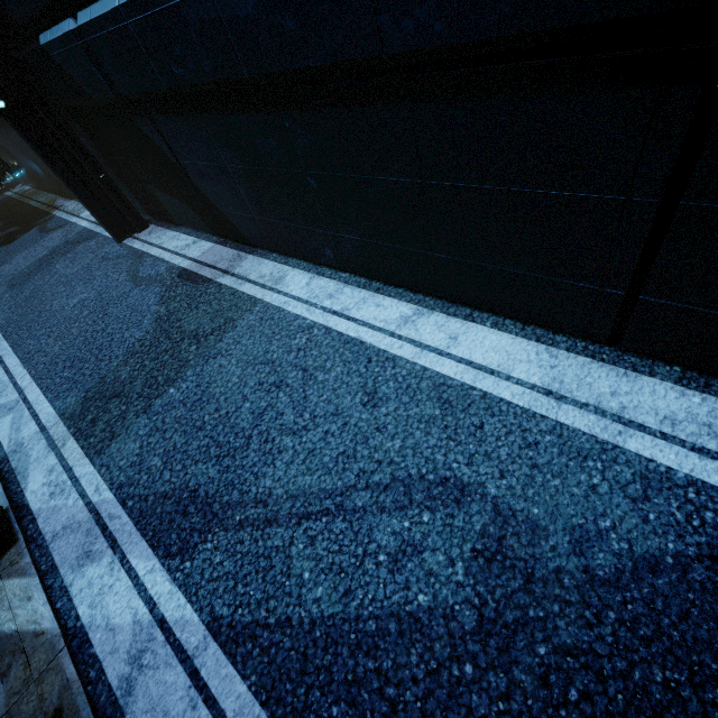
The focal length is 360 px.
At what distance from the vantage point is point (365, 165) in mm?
3314

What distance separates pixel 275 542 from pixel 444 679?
4.91 feet

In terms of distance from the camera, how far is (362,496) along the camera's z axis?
2980 mm

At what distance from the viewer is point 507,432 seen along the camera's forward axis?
298 cm

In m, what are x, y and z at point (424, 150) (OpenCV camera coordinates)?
(0.52, -1.65, 2.84)

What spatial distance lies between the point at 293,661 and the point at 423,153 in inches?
151

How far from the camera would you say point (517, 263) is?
3.09 metres

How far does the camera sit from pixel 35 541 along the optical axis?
3.64 meters

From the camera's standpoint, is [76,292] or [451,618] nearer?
[451,618]

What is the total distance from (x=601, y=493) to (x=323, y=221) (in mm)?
3824

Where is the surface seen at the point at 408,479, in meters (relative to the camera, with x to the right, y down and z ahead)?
(0.41, 1.00, 2.96)

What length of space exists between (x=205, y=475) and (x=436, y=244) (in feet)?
10.5

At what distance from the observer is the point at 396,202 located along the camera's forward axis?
11.2 ft

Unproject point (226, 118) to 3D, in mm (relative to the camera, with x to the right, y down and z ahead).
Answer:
(-1488, -2694, 4020)

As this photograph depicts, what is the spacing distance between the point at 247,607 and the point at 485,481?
2042 mm

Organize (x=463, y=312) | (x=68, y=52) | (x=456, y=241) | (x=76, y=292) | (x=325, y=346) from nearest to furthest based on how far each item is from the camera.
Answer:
(x=456, y=241), (x=463, y=312), (x=325, y=346), (x=68, y=52), (x=76, y=292)

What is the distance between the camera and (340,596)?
8.48 feet

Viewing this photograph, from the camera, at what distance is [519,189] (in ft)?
8.56

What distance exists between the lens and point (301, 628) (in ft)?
8.29

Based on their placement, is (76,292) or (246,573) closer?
(246,573)

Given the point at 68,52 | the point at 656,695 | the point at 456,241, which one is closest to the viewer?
the point at 656,695

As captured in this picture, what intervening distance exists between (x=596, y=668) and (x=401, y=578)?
1.18 metres
